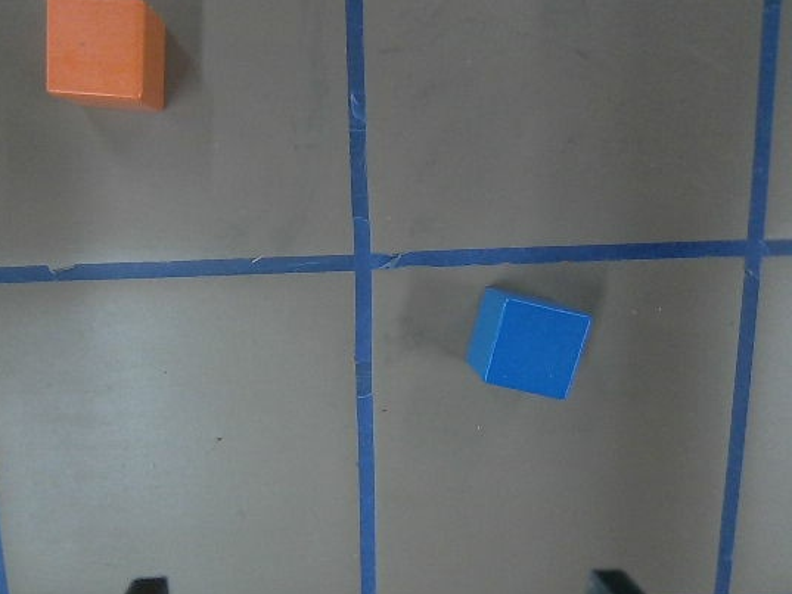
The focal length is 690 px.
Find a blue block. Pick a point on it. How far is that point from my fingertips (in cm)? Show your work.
Where the fingertips would meet: at (373, 588), depth ≈ 16.0 cm
Blue block: at (528, 341), depth ≈ 37.4 cm
Ahead = object depth - fingertip depth = 37.4 - 16.0 = 21.4 cm
Right of the fingertips ≈ 10.0 cm
Down from the fingertips ≈ -5.8 cm
Total distance = √(ahead² + right² + down²) = √(21.4² + 10.0² + (-5.8)²) = 24.3 cm
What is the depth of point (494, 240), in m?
0.41
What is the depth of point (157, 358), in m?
0.43
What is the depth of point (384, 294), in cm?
41.8
